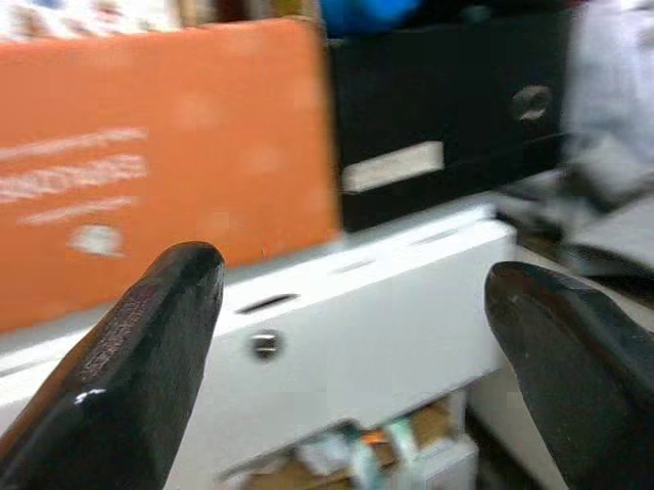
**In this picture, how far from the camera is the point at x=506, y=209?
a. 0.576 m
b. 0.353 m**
b

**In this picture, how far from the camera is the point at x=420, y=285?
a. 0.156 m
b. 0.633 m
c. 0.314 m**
c

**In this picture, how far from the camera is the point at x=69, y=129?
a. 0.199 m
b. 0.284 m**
a

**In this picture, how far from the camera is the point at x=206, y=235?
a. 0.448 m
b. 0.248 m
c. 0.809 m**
b

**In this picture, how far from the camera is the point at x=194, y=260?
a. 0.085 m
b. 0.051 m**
a

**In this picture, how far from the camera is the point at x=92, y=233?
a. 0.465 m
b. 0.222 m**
b

